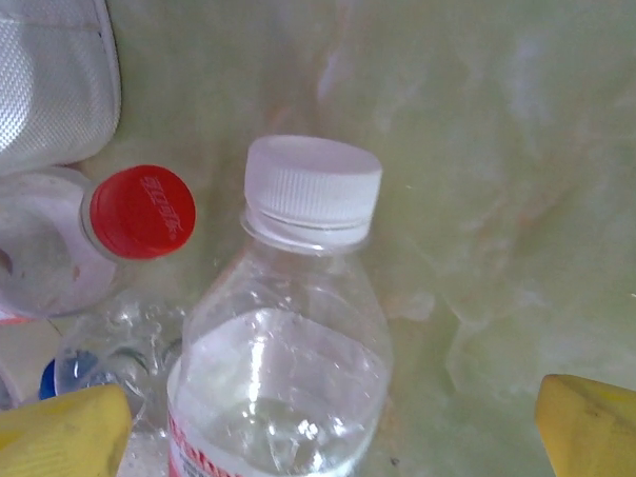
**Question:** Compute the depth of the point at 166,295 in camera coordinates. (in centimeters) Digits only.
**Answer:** 19.9

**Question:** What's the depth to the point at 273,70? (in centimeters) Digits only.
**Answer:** 13.1

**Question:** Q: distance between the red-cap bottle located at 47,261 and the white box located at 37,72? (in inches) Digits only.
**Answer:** 2.7

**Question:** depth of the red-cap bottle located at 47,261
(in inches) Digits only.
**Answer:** 6.3

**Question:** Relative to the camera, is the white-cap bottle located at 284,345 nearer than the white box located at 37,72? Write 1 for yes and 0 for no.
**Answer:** 1

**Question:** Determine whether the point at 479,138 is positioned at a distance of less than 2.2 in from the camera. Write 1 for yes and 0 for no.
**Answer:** 0

